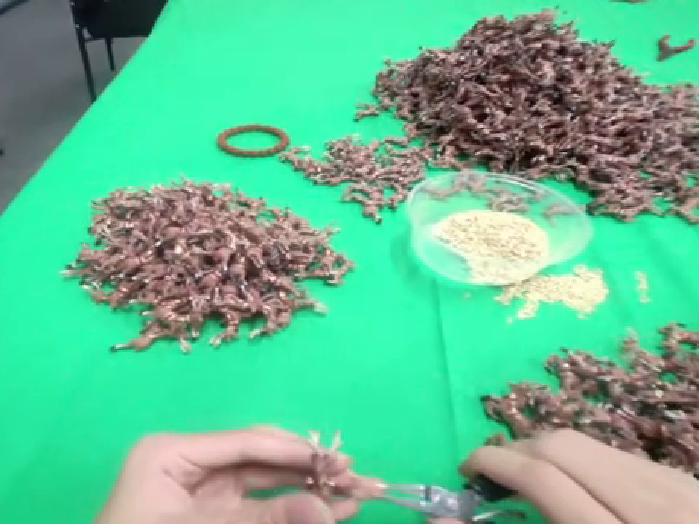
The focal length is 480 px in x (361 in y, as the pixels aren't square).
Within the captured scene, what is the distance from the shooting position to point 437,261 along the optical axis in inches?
16.76

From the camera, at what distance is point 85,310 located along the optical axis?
34.9 cm

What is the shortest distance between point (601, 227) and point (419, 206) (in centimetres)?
17.5

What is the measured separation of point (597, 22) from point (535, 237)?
879mm

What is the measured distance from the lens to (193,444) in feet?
0.69

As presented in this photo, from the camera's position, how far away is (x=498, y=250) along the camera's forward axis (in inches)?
16.69

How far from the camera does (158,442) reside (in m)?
0.21

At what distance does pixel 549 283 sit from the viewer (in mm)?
416

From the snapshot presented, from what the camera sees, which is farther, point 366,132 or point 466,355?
point 366,132

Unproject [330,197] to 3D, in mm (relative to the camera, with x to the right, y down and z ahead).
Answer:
(-20, -86, 479)

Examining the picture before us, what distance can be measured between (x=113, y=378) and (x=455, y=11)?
1.09 meters

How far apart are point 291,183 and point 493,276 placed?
23.1cm

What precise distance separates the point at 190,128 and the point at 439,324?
1.400 feet

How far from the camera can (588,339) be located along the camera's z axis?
38.0 cm

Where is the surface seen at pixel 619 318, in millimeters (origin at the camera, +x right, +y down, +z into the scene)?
(207, 58, 398)

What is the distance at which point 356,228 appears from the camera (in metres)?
0.45

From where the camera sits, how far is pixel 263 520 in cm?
18.6

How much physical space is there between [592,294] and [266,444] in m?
0.32

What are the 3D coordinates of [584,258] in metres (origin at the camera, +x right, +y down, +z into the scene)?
(0.205, -0.005, 0.450)
